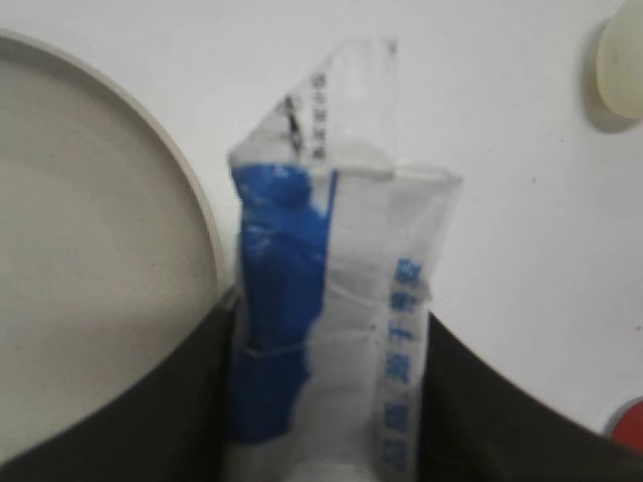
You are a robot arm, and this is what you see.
Question: Which is farther out, the plate at pixel (91, 250) or the carton at pixel (333, 330)?
[1] the plate
[2] the carton
Answer: 1

Question: For the log: distance between the carton at pixel (333, 330) and the plate at pixel (91, 250)?
[1] 20.5 cm
[2] 8.3 cm
[3] 13.0 cm
[4] 5.3 cm
Answer: 3

Question: Distance of the surface at (394, 325) from the lens?
[1] 16.0 cm
[2] 8.3 cm
Answer: 2

Question: Guess how far the surface at (474, 339) is from the lens.
[1] 33.8 cm
[2] 10.7 cm
[3] 19.0 cm
Answer: 3

Question: how far between the surface at (394, 325) and the surface at (474, 339)
[1] 22.0 cm
[2] 12.0 cm
Answer: 2

Question: How far back from the lens is the surface at (215, 345)?
[1] 9.0 cm
[2] 4.9 cm
Answer: 1

Question: From where the camera stands, is the surface at (626, 329) or the surface at (414, 335) closer?
[1] the surface at (414, 335)
[2] the surface at (626, 329)
Answer: 1

Question: Any idea how far the surface at (414, 335) is from the surface at (215, 345)?
[1] 7.5 cm
[2] 3.7 cm
Answer: 2

